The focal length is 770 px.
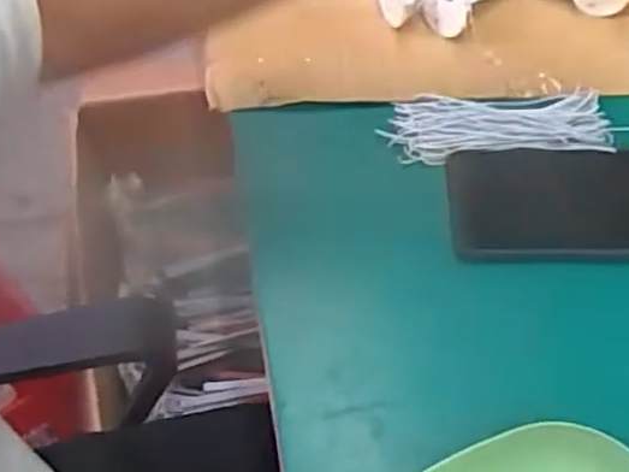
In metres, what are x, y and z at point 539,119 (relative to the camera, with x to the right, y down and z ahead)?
(0.146, -0.075, 0.496)

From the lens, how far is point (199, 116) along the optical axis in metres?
1.127

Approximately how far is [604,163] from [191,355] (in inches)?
25.52

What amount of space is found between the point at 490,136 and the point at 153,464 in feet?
1.277

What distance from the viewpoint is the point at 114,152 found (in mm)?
1136

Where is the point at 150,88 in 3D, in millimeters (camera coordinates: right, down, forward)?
(-219, -197, 1045)

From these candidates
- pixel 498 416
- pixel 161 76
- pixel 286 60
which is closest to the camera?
pixel 498 416

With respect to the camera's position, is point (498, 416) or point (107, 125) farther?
point (107, 125)

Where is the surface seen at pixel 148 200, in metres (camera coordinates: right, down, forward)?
(-0.242, -0.052, 1.140)

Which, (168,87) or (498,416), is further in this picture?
(168,87)

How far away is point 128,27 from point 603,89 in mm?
314

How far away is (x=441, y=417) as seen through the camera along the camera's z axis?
1.304 feet

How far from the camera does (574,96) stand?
19.70 inches

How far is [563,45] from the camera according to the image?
54.7 centimetres

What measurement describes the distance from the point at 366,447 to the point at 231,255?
0.753 m

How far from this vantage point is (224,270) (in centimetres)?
112.6

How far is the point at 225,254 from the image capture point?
112.9cm

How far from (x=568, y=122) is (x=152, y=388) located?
1.268 ft

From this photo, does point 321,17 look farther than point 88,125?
No

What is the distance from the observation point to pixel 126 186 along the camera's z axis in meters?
1.140

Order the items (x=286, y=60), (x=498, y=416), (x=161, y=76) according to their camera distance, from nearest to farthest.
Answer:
(x=498, y=416) < (x=286, y=60) < (x=161, y=76)

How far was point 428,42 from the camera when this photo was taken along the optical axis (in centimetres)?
54.3

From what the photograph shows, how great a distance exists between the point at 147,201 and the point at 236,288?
0.602 feet
